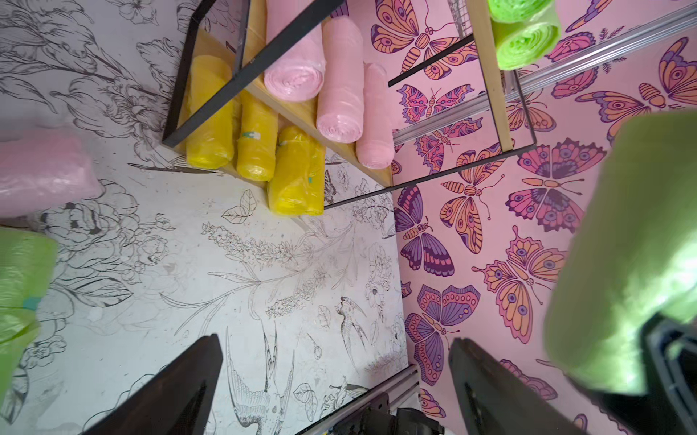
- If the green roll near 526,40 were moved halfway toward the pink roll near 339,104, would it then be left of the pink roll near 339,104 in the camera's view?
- no
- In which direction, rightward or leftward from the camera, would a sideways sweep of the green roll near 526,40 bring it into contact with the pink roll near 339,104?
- leftward
